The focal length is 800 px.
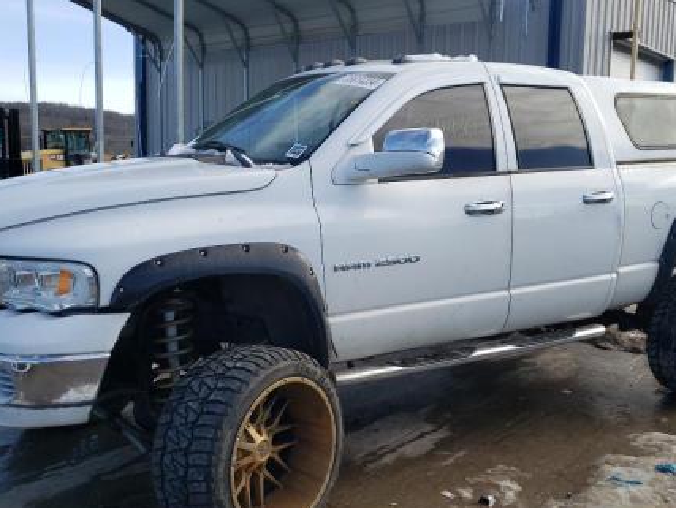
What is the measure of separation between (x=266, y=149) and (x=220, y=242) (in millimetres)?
863

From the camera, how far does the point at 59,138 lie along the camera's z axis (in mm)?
24191

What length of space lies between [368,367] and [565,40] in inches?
430

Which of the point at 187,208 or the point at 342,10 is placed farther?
the point at 342,10

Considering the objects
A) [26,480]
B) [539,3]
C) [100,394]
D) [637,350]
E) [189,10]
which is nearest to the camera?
[100,394]

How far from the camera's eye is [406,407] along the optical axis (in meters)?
5.32

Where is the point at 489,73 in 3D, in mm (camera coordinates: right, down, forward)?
(836, -988, 4457)

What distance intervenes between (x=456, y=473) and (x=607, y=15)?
1141 centimetres

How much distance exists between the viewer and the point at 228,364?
125 inches

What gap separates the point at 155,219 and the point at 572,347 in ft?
15.7

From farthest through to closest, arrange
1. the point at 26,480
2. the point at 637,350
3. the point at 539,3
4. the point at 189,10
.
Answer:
the point at 189,10 → the point at 539,3 → the point at 637,350 → the point at 26,480

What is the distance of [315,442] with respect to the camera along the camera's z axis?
3.48 m

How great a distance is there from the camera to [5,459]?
14.6 ft

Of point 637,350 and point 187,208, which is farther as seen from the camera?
point 637,350

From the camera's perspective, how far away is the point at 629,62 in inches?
574

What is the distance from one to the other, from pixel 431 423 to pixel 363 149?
6.65 ft

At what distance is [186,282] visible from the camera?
10.8 ft

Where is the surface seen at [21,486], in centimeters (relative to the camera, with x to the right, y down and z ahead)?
(-163, 120, 409)

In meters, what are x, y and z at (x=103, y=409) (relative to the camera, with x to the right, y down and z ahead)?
(-1.03, 0.68, 3.49)

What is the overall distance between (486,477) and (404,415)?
1117 millimetres

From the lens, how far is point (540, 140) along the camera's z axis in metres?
4.51

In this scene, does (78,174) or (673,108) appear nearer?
(78,174)

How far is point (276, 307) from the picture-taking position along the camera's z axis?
3.69 metres
